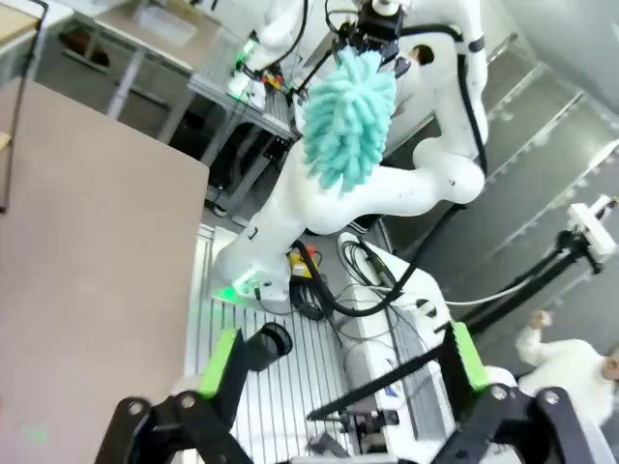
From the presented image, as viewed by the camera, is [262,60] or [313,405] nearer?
[313,405]

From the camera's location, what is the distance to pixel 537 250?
225.5 cm

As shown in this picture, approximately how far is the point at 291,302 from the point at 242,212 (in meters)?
1.387

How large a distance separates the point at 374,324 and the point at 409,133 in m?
3.250

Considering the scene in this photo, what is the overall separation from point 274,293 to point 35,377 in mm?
643

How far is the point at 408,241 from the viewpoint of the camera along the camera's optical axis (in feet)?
10.612

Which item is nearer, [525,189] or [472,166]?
[472,166]

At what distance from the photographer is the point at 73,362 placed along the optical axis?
0.389 m

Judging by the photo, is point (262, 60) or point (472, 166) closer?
point (472, 166)

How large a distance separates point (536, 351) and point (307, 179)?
4.802ft

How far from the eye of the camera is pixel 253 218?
2.675 ft

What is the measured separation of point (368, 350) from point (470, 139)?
591mm

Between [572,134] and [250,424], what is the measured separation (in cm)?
294.2

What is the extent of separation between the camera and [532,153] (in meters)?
2.426

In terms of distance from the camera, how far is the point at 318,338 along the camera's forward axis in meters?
0.962

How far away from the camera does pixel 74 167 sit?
0.587 meters

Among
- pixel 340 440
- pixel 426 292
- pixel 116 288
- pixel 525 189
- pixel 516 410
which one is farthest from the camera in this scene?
pixel 525 189

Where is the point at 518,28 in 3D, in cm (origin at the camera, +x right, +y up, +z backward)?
(197.6, 197.1, -245.4)

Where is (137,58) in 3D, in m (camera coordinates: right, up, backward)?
(-0.835, 0.869, -1.404)

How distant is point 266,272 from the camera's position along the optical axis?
85.2 cm

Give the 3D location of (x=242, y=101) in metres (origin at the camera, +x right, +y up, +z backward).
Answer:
(-0.348, 0.705, -1.699)

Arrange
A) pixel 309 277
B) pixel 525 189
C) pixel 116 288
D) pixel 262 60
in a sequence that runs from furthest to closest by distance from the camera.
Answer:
pixel 525 189, pixel 262 60, pixel 309 277, pixel 116 288

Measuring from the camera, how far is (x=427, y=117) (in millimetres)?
3605
